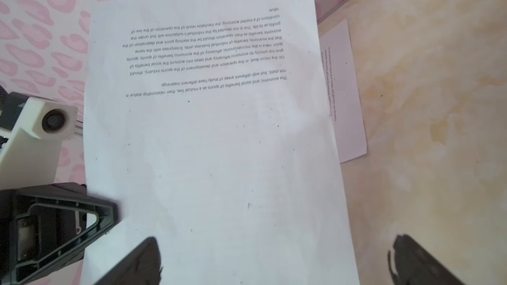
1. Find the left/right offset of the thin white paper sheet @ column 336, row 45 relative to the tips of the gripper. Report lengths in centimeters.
9.4 cm right
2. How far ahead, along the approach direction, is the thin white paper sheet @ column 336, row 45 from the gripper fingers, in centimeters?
about 29.8 cm
